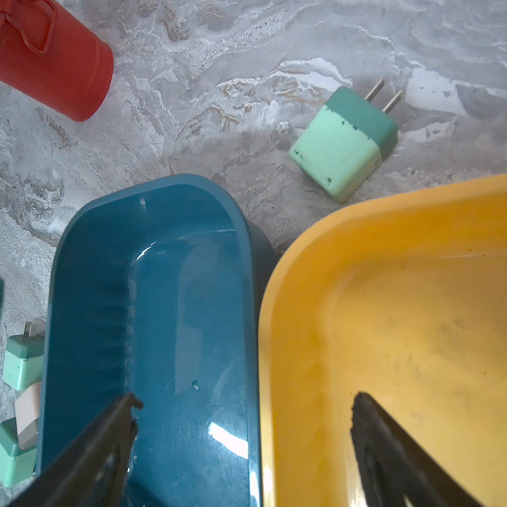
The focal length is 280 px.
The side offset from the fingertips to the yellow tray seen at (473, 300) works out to 0.11 meters right.
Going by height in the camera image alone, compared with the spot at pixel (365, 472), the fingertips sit higher.
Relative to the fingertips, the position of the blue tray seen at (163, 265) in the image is higher.
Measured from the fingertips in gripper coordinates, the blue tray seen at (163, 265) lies 0.07 meters left, 0.03 meters down and 0.15 meters forward.
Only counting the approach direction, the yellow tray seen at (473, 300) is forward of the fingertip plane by 0.05 meters.
